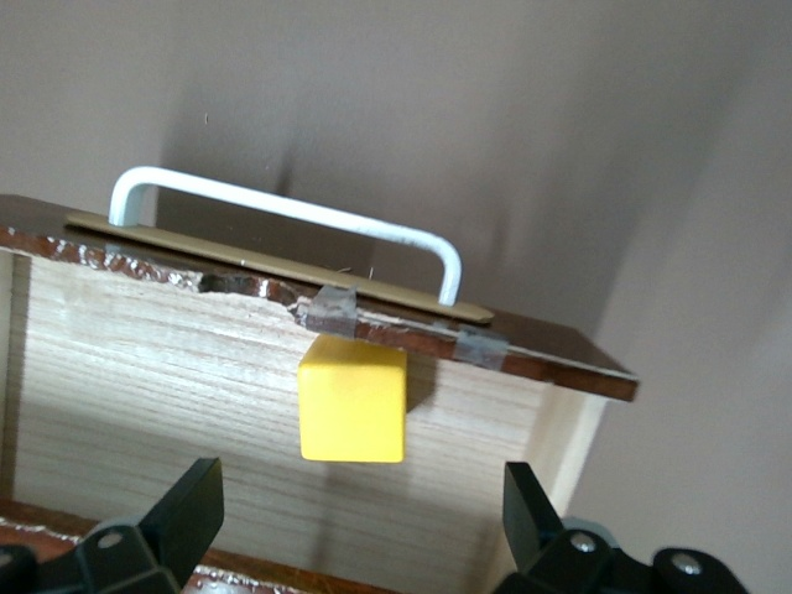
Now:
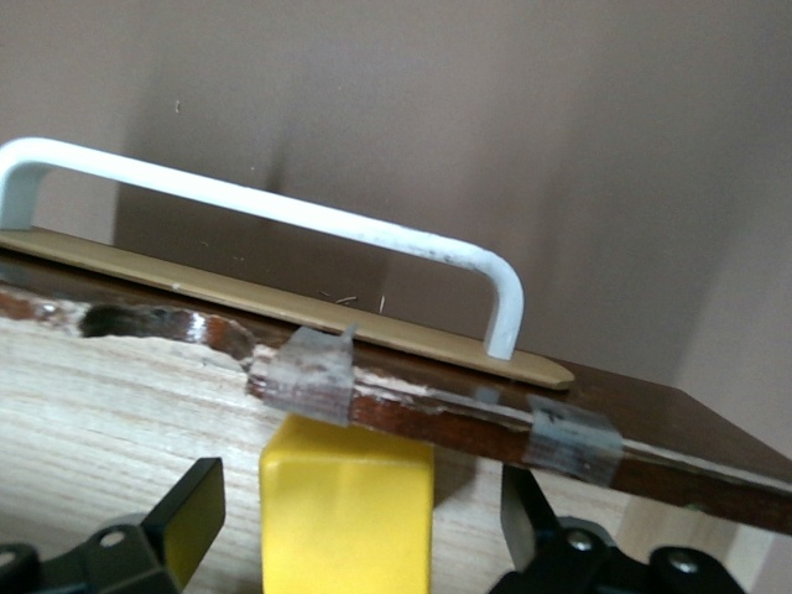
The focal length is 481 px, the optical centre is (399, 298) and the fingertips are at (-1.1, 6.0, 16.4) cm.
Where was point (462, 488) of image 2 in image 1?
[427, 397]
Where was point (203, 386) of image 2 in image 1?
[249, 331]
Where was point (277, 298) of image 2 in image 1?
[305, 269]
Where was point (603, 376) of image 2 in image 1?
[517, 318]
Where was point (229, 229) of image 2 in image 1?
[253, 220]
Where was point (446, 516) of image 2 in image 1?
[417, 417]
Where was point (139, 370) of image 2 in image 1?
[203, 321]
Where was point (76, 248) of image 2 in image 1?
[172, 238]
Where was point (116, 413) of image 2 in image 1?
[188, 351]
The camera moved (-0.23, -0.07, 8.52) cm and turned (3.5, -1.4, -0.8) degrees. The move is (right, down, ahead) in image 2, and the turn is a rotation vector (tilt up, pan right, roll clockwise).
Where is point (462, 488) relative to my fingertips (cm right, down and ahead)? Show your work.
Match in image 1: (427, 397)
Lens distortion: small
Corrected for the turn = (427, 397) rotated by (-3.5, 1.4, 0.8) degrees = (438, 429)
Shift in y = 429 - 488 = -59 px
Pixels from centre = 429 - 298 = 131 px
Depth = (focal length · move down - pixels from centre · move ahead) / shift = (481 · (-0.07) - 131 · 8.52) / (-59) = (-33.67 - 1116.12) / (-59) = -1149.79 / (-59) = 19.5 cm
Right of the camera = (x - centre x) · depth / focal length = (462 - 399) · 19.5 / 481 = 2.6 cm
Down from the camera = (y - centre y) · depth / focal length = (488 - 298) · 19.5 / 481 = 7.7 cm
Offset = (right, down, depth) - fingertips = (2.6, 7.7, 19.5) - (-1.1, 6.0, 16.4) = (3.7, 1.7, 3.1) cm
Between the fingers? no
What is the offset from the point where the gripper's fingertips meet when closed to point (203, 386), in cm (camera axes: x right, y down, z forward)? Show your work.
Match in image 1: (249, 331)
Lens distortion: small
Corrected for the turn = (249, 331) rotated by (-3.5, 1.4, 0.8) degrees = (260, 358)
Shift in x = 260 - 203 = 57 px
Pixels from centre = 260 - 399 = -139 px
Depth = (focal length · move right - pixels from centre · move ahead) / shift = (481 · (-0.23) - (-139) · 8.52) / 57 = (-110.63 - (-1184.28)) / 57 = 1073.65 / 57 = 18.8 cm
Right of the camera = (x - centre x) · depth / focal length = (203 - 399) · 18.8 / 481 = -7.7 cm
Down from the camera = (y - centre y) · depth / focal length = (386 - 298) · 18.8 / 481 = 3.4 cm
Offset = (right, down, depth) - fingertips = (-7.7, 3.4, 18.8) - (-1.1, 6.0, 16.4) = (-6.6, -2.6, 2.4) cm
Between the fingers? no
